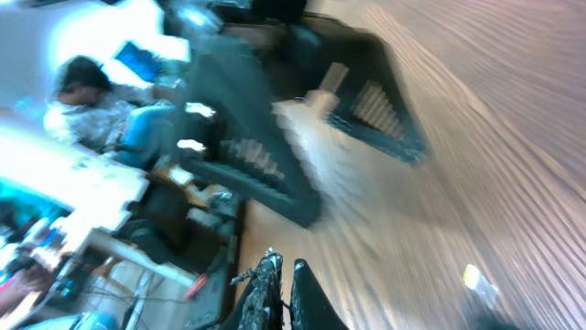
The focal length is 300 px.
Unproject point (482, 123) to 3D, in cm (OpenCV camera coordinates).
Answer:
(19.4, -4.1, 30.0)

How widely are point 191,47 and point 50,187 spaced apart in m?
0.31

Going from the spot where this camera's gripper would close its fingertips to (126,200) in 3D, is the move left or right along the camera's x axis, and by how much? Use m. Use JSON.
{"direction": "left", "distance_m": 0.182}

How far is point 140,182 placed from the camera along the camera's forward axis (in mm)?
350

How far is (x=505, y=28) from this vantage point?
358 millimetres

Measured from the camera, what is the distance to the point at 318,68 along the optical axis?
18.0 centimetres

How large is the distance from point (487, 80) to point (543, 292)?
23.1 cm

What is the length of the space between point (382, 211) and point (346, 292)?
0.298ft

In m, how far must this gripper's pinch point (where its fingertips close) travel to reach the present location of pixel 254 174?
0.05

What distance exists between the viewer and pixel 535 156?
0.25 m

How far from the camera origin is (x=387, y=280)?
10.43 inches

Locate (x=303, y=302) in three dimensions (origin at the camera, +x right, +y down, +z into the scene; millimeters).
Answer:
(3, 30, 65)

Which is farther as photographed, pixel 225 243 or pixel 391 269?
pixel 225 243

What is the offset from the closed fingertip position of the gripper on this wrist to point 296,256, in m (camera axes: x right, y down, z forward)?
(0.007, 0.076, 0.263)

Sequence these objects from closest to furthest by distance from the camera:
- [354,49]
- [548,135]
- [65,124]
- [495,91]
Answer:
[354,49], [548,135], [495,91], [65,124]

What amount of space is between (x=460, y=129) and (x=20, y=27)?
371.1 centimetres

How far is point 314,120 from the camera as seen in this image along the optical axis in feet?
1.76

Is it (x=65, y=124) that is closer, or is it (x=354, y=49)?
(x=354, y=49)

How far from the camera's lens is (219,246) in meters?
0.42

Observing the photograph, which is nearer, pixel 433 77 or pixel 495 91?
pixel 495 91

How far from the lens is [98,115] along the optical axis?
176.2 centimetres

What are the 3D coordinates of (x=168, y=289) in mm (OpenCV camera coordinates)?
(-941, 962, 2266)

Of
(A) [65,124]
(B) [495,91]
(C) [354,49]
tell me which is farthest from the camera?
(A) [65,124]

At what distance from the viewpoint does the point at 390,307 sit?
0.25 metres

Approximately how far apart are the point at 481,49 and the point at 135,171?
1.469 ft

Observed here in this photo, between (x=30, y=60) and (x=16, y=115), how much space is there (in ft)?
11.04

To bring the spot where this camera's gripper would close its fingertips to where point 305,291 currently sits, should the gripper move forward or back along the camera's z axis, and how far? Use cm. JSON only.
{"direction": "back", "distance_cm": 2.6}
